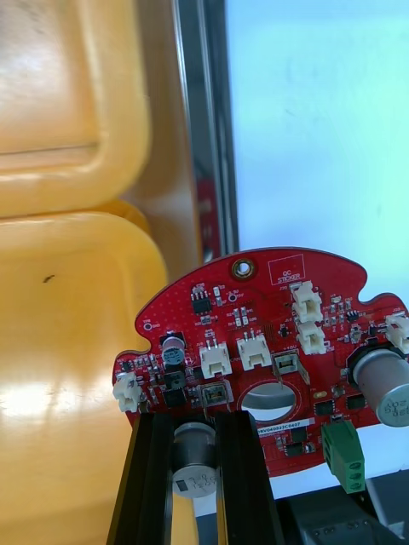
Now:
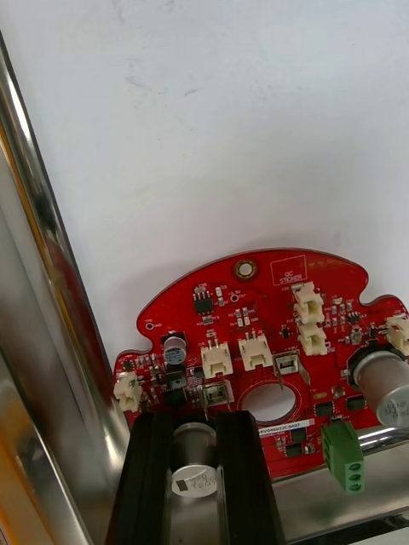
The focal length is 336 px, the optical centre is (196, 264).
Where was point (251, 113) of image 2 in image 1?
[345, 134]
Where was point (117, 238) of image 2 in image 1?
[262, 197]
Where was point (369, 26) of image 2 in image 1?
out of view
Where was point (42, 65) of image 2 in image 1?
[244, 100]
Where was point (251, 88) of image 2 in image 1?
[347, 121]
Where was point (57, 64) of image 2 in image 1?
[252, 100]
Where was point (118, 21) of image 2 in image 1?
[287, 81]
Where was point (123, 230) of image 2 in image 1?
[266, 192]
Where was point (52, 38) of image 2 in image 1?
[252, 87]
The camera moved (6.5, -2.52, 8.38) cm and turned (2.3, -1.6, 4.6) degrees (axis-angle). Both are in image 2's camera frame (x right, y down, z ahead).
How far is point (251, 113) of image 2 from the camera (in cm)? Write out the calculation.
Match in image 1: (345, 134)
Lens distortion: small
With the camera's turn undone = (345, 134) rotated by (-2.3, 1.6, -4.6) degrees = (344, 136)
Disparity in x = 344 − 251 = 93 px
Pixels from centre = 344 − 196 = 148 px
Depth = (focal length × move right − pixels from centre × move ahead) / disparity = (336 × 6.5 − 148 × 8.38) / 93 = (2184 − 1240.24) / 93 = 943.76 / 93 = 10.1 cm
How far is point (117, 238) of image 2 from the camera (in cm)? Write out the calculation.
Match in image 1: (262, 197)
Lens distortion: small
With the camera's turn undone = (262, 197) rotated by (-2.3, 1.6, -4.6) degrees = (266, 205)
Disparity in x = 266 − 117 = 149 px
Pixels from centre = 266 − 196 = 70 px
Depth = (focal length × move right − pixels from centre × move ahead) / disparity = (336 × 6.5 − 70 × 8.38) / 149 = (2184 − 586.6) / 149 = 1597.4 / 149 = 10.7 cm
